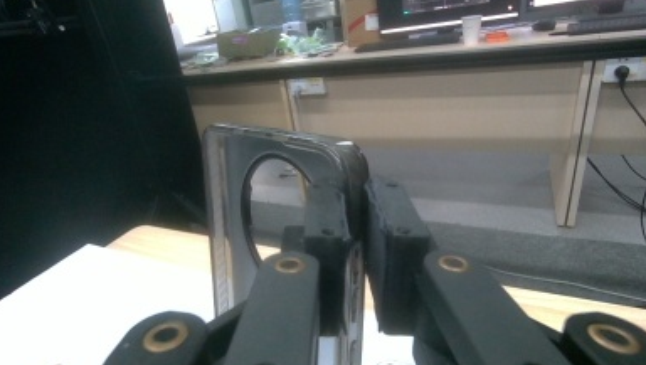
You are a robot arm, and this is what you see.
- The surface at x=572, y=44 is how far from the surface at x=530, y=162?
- 1.22m
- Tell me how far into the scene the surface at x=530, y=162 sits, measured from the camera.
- 2.09m
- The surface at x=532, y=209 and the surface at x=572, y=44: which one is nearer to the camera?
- the surface at x=572, y=44
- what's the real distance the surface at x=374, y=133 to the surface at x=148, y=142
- 0.98m
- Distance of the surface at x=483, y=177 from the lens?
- 2.01m
